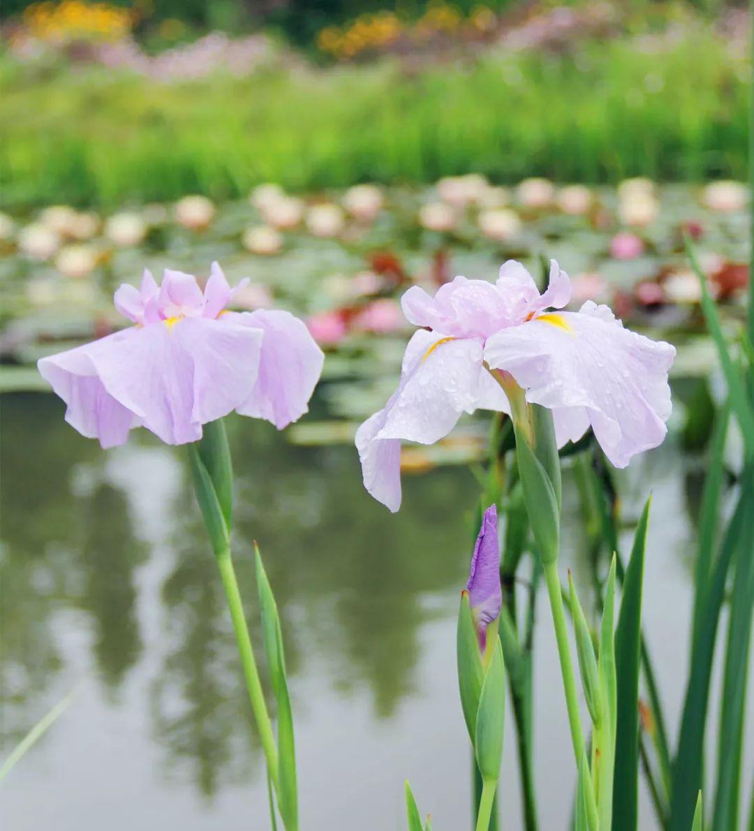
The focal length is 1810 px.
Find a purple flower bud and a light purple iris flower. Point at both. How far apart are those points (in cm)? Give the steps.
Purple flower bud: pixel (486, 577), depth ≈ 76.5 cm
Light purple iris flower: pixel (533, 359), depth ≈ 72.5 cm
Difference across the image ≈ 9.2 cm
Depth difference = 76.5 − 72.5 = 4.0 cm
Straight-line distance = √(difference across the image² + depth difference²) = √(9.2² + 4.0²) = 10.0 cm
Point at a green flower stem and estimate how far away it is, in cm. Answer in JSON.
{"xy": [248, 661], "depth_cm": 81.1}
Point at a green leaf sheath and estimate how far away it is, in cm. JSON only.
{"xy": [491, 718], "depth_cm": 75.4}
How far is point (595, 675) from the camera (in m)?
0.77
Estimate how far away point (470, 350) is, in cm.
75.1
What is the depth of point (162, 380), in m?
0.79
